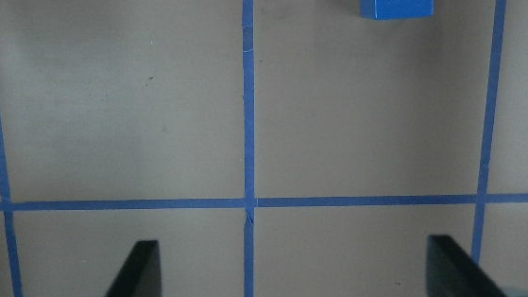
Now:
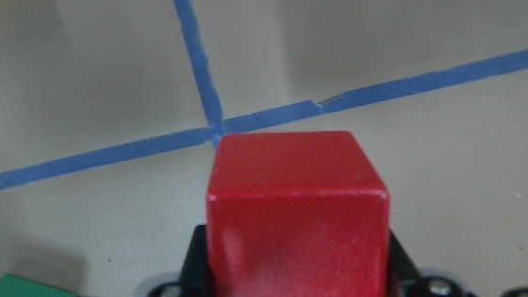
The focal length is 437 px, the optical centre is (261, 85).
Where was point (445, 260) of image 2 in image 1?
[105, 76]
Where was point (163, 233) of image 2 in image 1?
out of view
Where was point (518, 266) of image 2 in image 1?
[148, 88]
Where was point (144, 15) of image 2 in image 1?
out of view
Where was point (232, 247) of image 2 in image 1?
out of view
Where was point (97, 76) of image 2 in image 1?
out of view
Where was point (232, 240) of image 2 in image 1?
out of view
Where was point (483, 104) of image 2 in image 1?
out of view
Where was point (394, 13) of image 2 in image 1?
out of view
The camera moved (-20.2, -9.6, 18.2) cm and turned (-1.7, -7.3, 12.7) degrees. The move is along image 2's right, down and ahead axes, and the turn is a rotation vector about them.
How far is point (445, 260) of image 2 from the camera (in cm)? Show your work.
In image 1: (105, 76)
Lens distortion: small
Without the rotation = (105, 76) rotated by (1.7, 7.3, -12.7) degrees = (165, 91)
Shift in x = 165 − 445 = -280 px
Pixels from centre = 165 − 261 = -96 px
Depth = (focal length × move right − pixels from centre × move ahead) ÷ shift = (437 × (-20.2) − (-96) × 18.2) ÷ (-280) = (-8827.4 − (-1747.2)) ÷ (-280) = -7080.2 ÷ (-280) = 25.3 cm
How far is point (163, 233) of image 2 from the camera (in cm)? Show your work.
In image 1: out of view, so can't triangulate
Estimated depth ≈ 26.0 cm
